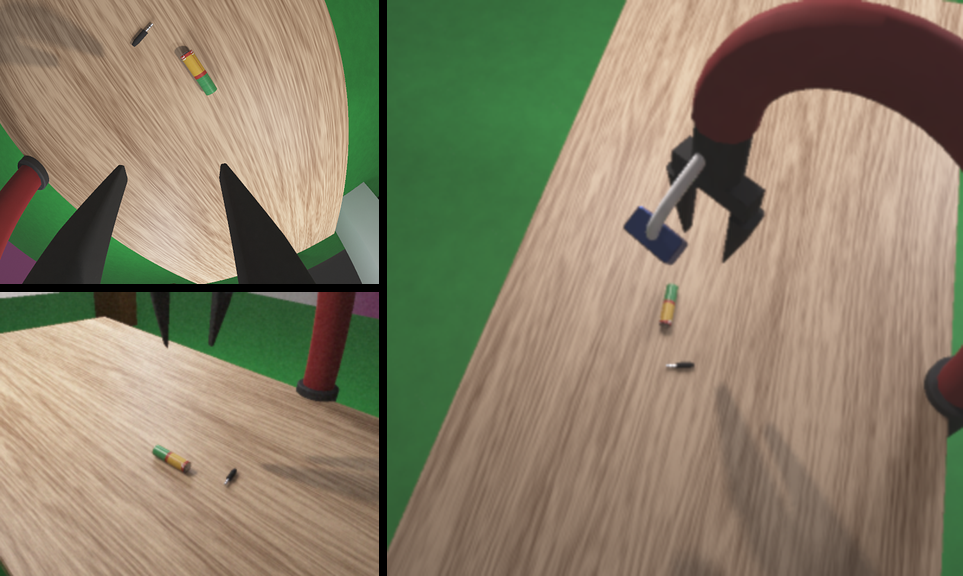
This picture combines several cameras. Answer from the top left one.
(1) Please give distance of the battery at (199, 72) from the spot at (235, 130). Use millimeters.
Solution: About 116 mm.
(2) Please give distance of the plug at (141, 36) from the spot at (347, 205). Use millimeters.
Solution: About 2173 mm.
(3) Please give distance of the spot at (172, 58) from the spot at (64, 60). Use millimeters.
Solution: About 170 mm.
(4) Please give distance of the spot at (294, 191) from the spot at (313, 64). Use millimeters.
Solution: About 287 mm.
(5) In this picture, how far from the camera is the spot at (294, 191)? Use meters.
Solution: About 0.381 m.
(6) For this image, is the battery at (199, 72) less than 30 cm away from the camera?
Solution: Yes.
